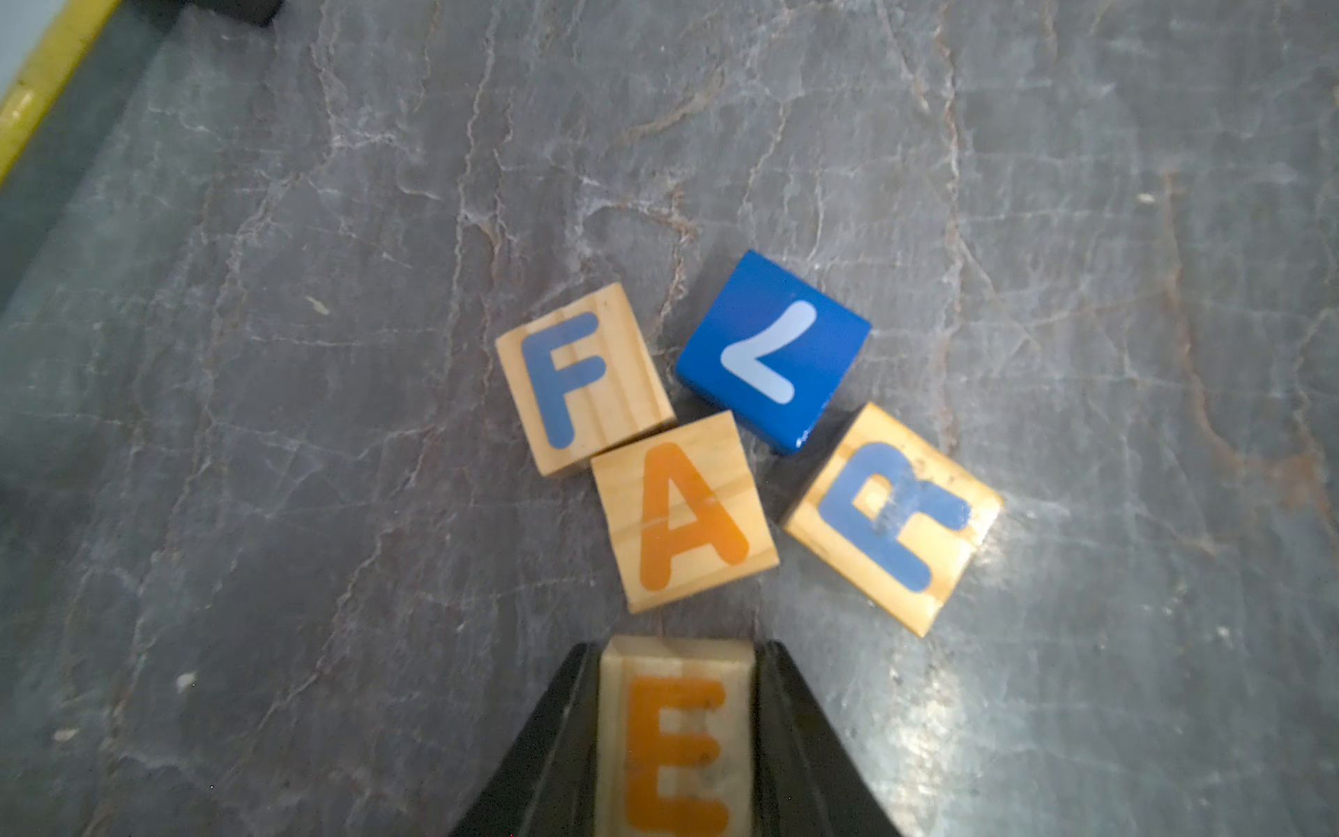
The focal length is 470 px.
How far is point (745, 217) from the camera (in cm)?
11.5
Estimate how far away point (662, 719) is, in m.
0.083
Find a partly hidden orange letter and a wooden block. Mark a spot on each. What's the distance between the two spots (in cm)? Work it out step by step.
Partly hidden orange letter: at (699, 692), depth ≈ 8.3 cm
Wooden block: at (583, 381), depth ≈ 9.6 cm
Offset across the image ≈ 5.7 cm
Depth offset = 9.6 - 8.3 = 1.3 cm
Total distance = sqrt(offset across the image^2 + depth offset^2) = sqrt(5.7^2 + 1.3^2) = 5.8 cm
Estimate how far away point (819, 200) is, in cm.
11.4
